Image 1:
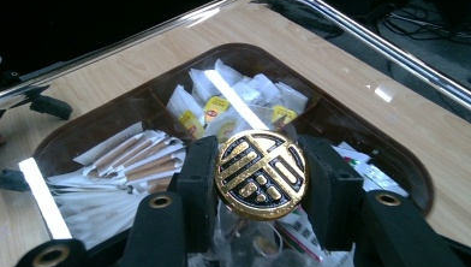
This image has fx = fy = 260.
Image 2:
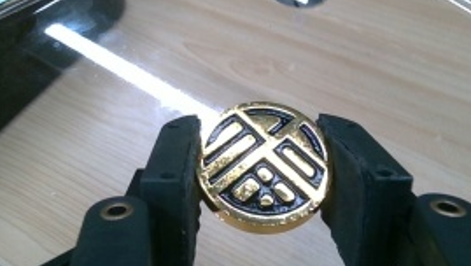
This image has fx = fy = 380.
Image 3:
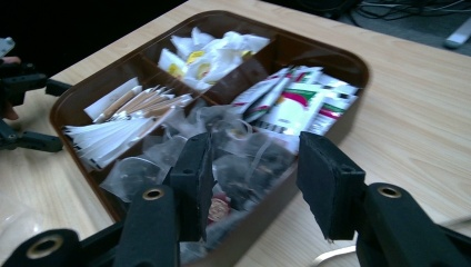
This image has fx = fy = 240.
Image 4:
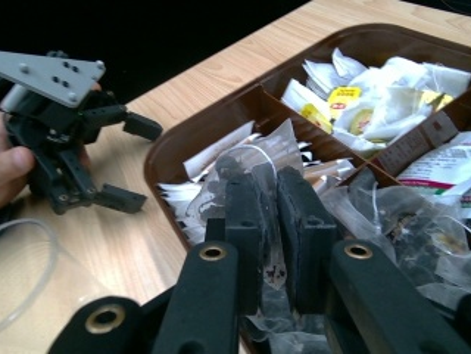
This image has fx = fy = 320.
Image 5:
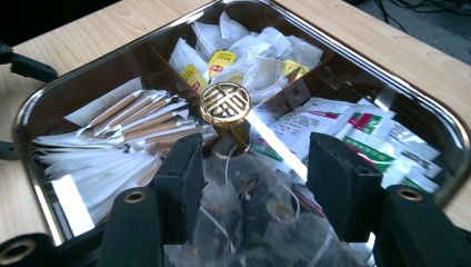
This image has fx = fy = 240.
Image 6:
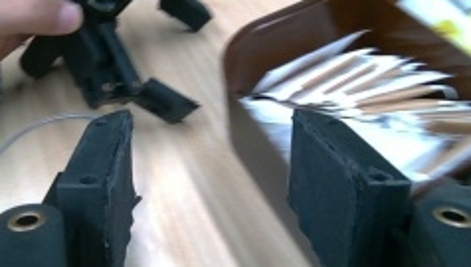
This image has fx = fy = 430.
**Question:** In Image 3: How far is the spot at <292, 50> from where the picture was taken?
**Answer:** around 11.2 inches

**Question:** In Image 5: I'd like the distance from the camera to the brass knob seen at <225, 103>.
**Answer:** around 5.9 inches

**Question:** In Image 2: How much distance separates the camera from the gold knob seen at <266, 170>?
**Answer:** around 3.5 inches

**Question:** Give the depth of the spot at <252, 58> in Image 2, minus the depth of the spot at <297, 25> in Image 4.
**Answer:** -7.2 inches

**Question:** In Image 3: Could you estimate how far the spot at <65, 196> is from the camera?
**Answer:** around 10.2 inches

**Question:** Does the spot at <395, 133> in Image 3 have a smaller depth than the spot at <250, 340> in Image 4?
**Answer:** no

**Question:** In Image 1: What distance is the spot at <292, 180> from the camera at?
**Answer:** around 3.4 inches

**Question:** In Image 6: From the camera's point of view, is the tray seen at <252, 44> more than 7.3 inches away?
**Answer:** yes

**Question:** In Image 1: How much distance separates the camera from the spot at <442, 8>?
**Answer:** around 55.5 inches

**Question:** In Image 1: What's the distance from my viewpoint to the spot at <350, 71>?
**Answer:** around 14.3 inches

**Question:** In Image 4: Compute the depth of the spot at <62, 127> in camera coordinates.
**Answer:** around 10.4 inches

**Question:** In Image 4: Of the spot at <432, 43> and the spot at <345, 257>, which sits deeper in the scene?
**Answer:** the spot at <432, 43>

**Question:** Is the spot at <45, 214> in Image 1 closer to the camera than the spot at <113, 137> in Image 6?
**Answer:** no

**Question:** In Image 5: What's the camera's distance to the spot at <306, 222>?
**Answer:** around 5.6 inches

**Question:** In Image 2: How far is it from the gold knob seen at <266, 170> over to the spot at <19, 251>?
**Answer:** around 6.6 inches

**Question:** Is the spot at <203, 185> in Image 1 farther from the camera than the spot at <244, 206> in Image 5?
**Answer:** no

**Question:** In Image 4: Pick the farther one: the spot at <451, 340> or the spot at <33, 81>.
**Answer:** the spot at <33, 81>

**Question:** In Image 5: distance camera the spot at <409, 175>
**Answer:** around 6.2 inches

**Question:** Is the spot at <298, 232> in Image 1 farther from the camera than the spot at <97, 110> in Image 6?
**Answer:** no

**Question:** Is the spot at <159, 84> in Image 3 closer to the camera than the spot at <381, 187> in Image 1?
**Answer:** no

